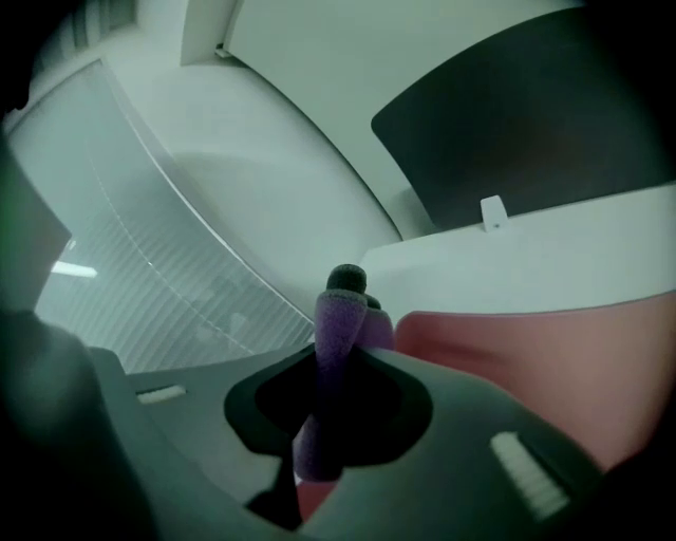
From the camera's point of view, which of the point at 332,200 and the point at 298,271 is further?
the point at 332,200

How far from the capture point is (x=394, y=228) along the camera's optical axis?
0.608m

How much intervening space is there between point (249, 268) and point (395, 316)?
32.7 cm

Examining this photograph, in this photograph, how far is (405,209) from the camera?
1.535 feet

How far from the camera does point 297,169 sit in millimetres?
406

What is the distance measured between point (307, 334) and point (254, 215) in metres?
0.332

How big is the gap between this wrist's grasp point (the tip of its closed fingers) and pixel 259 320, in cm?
31.3

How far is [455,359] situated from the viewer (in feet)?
0.444

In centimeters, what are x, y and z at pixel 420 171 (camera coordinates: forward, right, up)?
(21.6, 13.4, 15.3)

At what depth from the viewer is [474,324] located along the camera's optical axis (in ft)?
0.476

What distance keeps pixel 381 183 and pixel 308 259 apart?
1.041ft

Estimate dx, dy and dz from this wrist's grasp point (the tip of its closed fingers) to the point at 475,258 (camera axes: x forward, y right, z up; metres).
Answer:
(0.098, 0.225, 0.068)

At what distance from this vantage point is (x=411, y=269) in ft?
0.972

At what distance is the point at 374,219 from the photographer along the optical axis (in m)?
0.548

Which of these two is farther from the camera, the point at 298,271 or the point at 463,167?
the point at 298,271

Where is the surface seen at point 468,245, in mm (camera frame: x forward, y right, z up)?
(230, 228, 38)

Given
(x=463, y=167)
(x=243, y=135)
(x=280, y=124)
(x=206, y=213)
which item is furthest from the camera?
(x=280, y=124)

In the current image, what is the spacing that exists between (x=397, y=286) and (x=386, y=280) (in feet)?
0.132

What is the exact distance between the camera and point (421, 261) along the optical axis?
0.290m

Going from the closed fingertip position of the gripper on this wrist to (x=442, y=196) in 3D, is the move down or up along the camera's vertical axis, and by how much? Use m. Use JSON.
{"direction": "up", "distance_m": 0.172}

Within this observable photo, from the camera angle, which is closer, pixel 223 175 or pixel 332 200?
pixel 223 175

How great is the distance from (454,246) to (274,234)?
1.244ft

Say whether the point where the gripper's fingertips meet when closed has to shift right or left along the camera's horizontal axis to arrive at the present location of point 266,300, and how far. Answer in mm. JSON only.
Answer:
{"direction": "left", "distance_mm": 163}

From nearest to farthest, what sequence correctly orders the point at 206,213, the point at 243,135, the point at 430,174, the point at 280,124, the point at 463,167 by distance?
the point at 463,167 → the point at 430,174 → the point at 206,213 → the point at 243,135 → the point at 280,124

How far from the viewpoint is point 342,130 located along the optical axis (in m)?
0.384

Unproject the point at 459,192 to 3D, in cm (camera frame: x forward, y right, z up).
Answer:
(20.4, 19.6, 11.9)

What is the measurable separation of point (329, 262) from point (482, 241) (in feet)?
1.122
